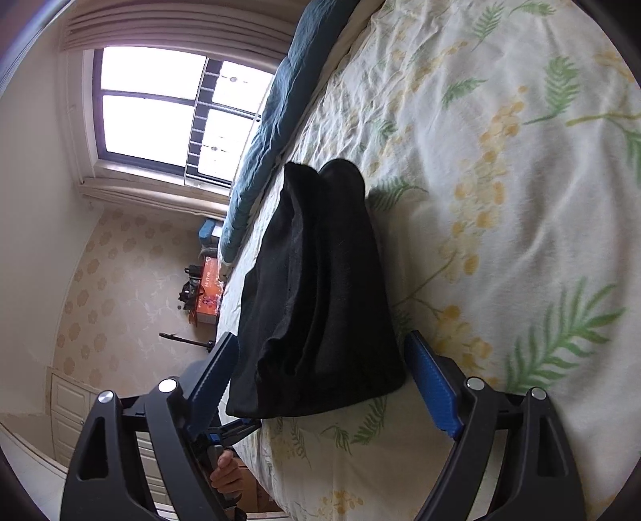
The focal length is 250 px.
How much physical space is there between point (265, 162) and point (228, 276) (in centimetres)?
86.2

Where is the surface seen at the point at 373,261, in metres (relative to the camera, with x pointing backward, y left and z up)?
(-0.135, -0.027, 0.004)

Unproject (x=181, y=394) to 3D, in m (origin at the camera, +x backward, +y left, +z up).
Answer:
(-0.066, 0.049, -0.043)

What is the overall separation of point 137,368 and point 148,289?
79.0cm

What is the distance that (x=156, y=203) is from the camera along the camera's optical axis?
1.892 metres

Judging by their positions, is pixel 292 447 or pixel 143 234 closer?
pixel 292 447

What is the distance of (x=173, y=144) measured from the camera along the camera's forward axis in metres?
1.644

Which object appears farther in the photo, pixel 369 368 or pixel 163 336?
pixel 163 336

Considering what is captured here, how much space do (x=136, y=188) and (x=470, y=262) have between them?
262.6 centimetres

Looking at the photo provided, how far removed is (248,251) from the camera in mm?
874

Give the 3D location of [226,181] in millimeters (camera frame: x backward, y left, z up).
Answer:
(-2061, 909, 813)

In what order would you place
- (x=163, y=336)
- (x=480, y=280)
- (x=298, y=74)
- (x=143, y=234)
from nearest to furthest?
(x=480, y=280), (x=298, y=74), (x=163, y=336), (x=143, y=234)

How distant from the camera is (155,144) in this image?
62.81 inches

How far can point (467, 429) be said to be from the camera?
4.9cm

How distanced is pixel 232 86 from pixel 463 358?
72.22 inches

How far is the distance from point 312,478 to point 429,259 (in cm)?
22.5

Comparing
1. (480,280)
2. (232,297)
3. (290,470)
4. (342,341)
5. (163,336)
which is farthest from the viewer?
(163,336)

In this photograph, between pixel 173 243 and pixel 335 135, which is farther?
pixel 173 243

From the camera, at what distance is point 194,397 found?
0.067 m

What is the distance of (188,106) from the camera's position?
1341mm

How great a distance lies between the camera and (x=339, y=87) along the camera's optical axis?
39.2 centimetres

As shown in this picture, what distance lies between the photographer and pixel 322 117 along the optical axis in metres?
0.431

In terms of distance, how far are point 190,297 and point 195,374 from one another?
87.70 inches
